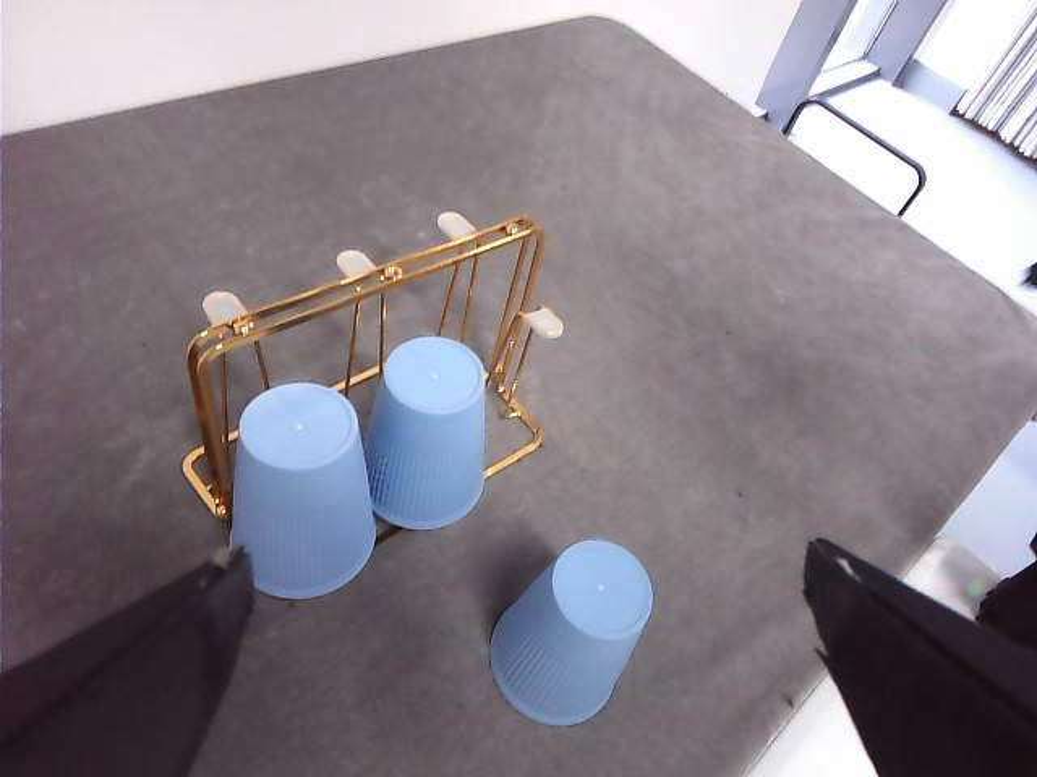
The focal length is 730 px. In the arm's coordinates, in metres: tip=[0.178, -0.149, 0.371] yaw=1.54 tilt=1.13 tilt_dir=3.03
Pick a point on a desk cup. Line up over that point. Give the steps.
Desk cup: pixel (569, 632)
Going straight down, the gripper lands: below the image
Offset right in the image ≈ 0.062 m
Offset up in the image ≈ 0.106 m
Image right, in the arm's axes = (cos(yaw), sin(yaw)) = (cos(1.54), sin(1.54)) = (0.031, 1.000)
Image up, in the arm's axes = (-sin(yaw), cos(yaw)) = (-1.000, 0.031)
Move = offset right × image right + offset up × image up = 0.062 × (0.031, 1.000) + 0.106 × (-1.000, 0.031) = (-0.104, 0.065) m
Target = tip + move = (0.178, -0.149) + (-0.104, 0.065) = (0.074, -0.084) m
Length of the move = √((-0.104)² + 0.065²) = 0.123 m
Already lined up (within 0.02 m)? 0.123 ≥ 0.02, so no
